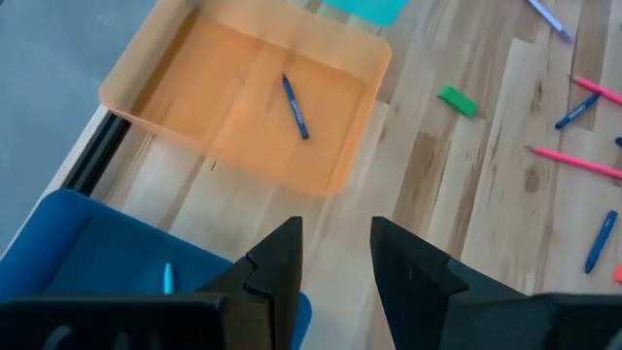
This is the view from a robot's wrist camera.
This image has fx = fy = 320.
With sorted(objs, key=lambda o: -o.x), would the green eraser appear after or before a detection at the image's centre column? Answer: Before
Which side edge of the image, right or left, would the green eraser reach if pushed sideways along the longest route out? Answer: Left
